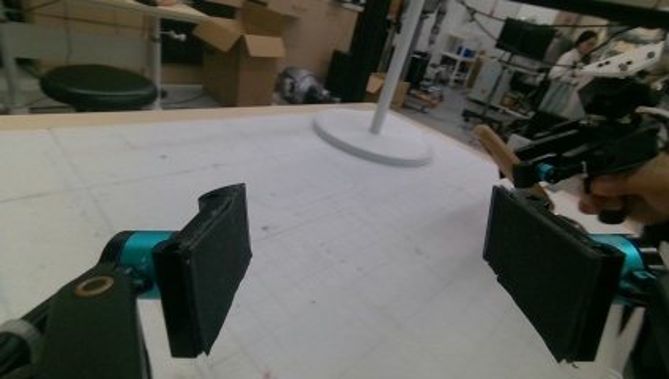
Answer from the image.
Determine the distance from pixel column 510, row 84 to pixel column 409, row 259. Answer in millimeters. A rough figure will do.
Roughly 4203mm.

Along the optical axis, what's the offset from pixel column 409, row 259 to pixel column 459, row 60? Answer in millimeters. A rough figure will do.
Roughly 4330mm.

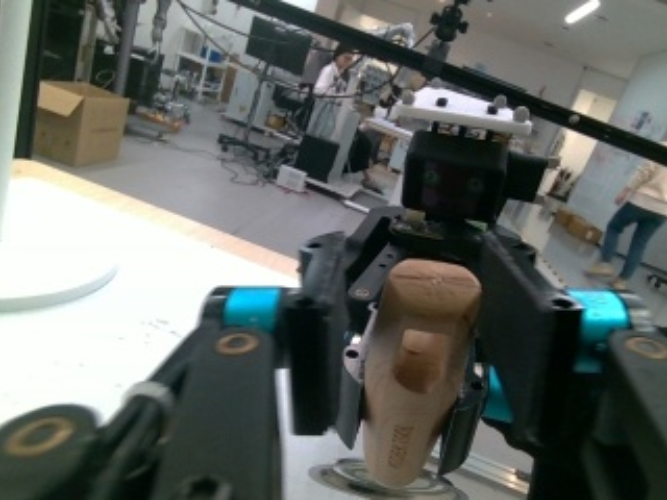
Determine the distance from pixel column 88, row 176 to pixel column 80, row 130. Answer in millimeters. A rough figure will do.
Roughly 231mm.

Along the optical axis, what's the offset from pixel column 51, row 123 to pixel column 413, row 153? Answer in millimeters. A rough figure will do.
Roughly -2161mm.

